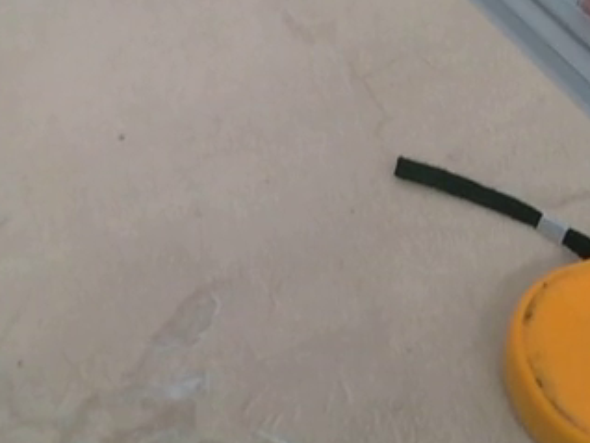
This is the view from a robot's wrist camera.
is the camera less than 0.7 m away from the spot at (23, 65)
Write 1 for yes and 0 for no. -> 1
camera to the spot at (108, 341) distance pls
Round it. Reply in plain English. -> Maybe 0.23 m.
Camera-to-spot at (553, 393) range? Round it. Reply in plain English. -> It's roughly 0.19 m from the lens.
